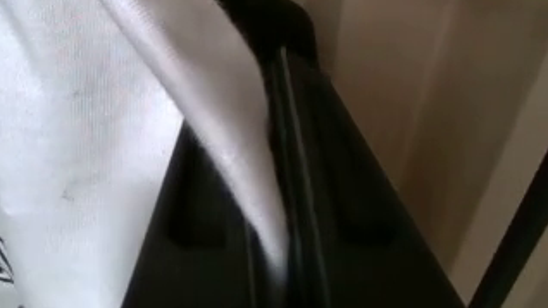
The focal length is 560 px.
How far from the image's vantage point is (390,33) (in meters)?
0.616

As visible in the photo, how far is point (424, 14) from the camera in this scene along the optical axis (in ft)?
1.912

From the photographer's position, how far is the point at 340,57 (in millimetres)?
671

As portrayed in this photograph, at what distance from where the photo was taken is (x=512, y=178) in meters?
0.636

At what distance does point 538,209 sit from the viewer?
36.2 centimetres

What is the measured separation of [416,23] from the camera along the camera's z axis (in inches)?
23.37

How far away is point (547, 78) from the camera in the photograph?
1.805 feet
